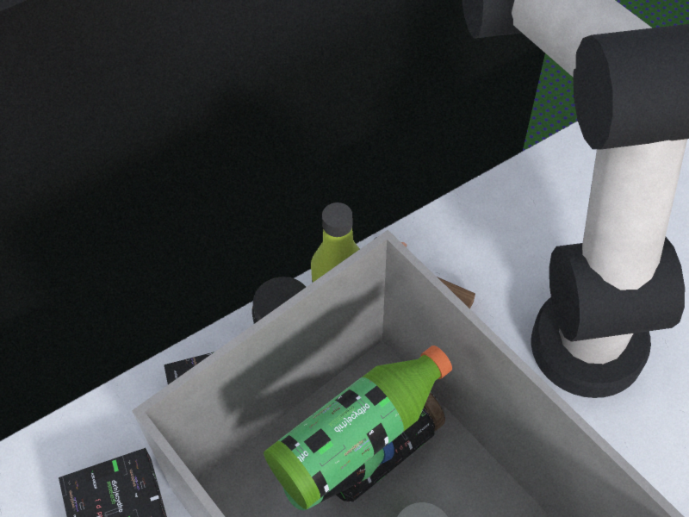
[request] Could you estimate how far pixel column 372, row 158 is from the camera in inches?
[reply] 57.8 inches
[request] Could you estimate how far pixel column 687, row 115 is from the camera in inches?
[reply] 31.4 inches
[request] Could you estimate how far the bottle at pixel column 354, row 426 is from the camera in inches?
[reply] 33.0 inches
